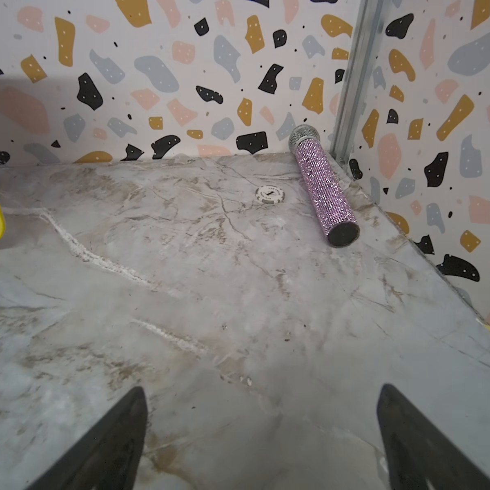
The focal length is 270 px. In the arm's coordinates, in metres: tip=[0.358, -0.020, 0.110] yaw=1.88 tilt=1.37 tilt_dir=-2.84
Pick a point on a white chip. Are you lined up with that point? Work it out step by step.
White chip: pixel (270, 194)
Going straight down, the gripper lands at: (255, 483)
Offset right in the picture: about 0.011 m
Offset up in the picture: about 0.284 m
Picture right, in the arm's axes = (cos(yaw), sin(yaw)) = (cos(1.88), sin(1.88)) = (-0.304, 0.953)
Picture up, in the arm's axes = (-sin(yaw), cos(yaw)) = (-0.953, -0.304)
Move = offset right * picture right + offset up * picture up = 0.011 * (-0.304, 0.953) + 0.284 * (-0.953, -0.304) = (-0.274, -0.076) m
Target = tip + move = (0.358, -0.020) + (-0.274, -0.076) = (0.084, -0.096) m
Length of the move = sqrt((-0.274)^2 + (-0.076)^2) = 0.284 m
Lined up (within 0.02 m)? 0.284 >= 0.02, so no
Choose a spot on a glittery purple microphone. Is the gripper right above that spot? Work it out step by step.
Glittery purple microphone: pixel (332, 210)
Going straight down, the gripper lands at: (255, 483)
Offset right in the picture: about 0.076 m
Offset up in the picture: about 0.211 m
Picture right, in the arm's axes = (cos(yaw), sin(yaw)) = (cos(1.88), sin(1.88)) = (-0.304, 0.953)
Picture up, in the arm's axes = (-sin(yaw), cos(yaw)) = (-0.953, -0.304)
Move = offset right * picture right + offset up * picture up = 0.076 * (-0.304, 0.953) + 0.211 * (-0.953, -0.304) = (-0.224, 0.008) m
Target = tip + move = (0.358, -0.020) + (-0.224, 0.008) = (0.134, -0.012) m
Length of the move = sqrt((-0.224)^2 + 0.008^2) = 0.224 m
Lined up (within 0.02 m)? 0.224 >= 0.02, so no
